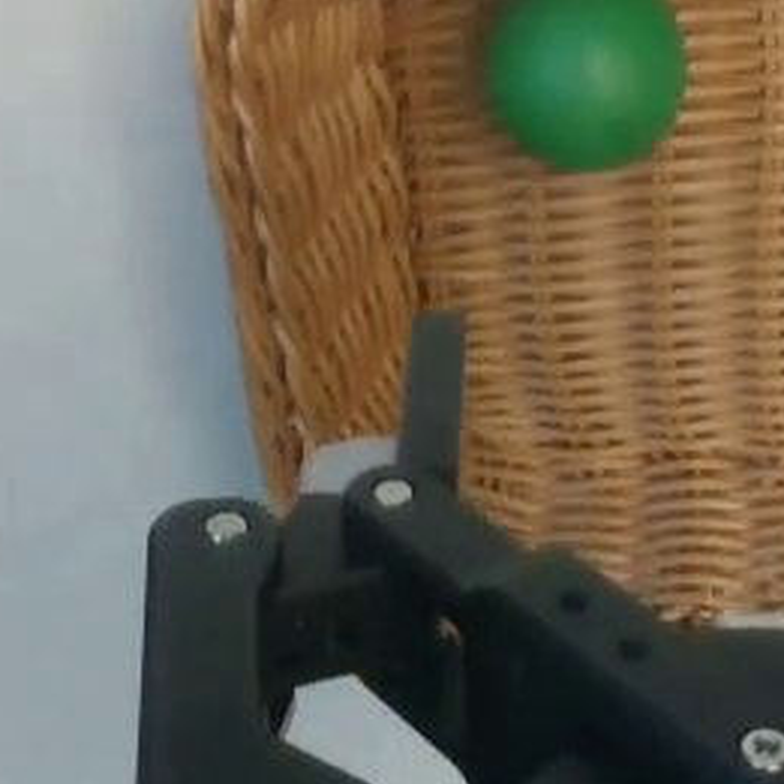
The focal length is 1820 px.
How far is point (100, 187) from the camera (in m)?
0.450
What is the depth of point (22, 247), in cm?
46.1
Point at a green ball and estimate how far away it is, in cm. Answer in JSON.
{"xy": [587, 70], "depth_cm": 37.4}
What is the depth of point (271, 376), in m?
0.411
